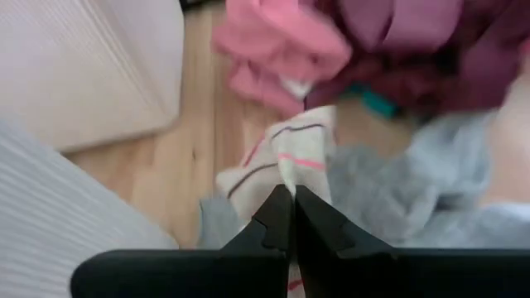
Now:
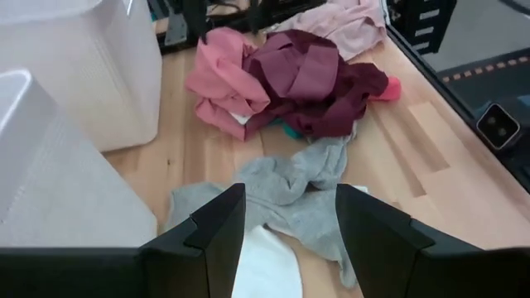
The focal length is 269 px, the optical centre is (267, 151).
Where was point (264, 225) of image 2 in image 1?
hidden
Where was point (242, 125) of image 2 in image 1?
[300, 98]
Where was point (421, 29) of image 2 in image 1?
out of view
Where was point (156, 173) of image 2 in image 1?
[178, 171]
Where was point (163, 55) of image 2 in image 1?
[185, 11]
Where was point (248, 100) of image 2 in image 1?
[311, 57]
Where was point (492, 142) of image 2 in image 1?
out of view
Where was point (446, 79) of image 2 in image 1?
out of view
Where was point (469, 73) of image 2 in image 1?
out of view
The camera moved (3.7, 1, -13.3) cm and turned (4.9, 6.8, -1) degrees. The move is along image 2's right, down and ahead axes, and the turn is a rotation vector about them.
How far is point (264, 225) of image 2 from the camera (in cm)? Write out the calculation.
Match in image 1: hidden, so can't triangulate
Estimated depth ≈ 30.2 cm
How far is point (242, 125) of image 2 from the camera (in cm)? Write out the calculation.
Match in image 1: (300, 98)
Lens distortion: small
With the camera's turn undone = (300, 98) rotated by (-4.9, -6.8, 1) degrees = (268, 122)
Disparity in x = 268 − 242 = 26 px
Pixels from centre = 268 − 267 = 1 px
Depth = (focal length × move right − pixels from centre × move ahead) ÷ disparity = (269 × 3.7 − 1 × (-13.3)) ÷ 26 = (995.3 − (-13.3)) ÷ 26 = 1008.6 ÷ 26 = 38.8 cm
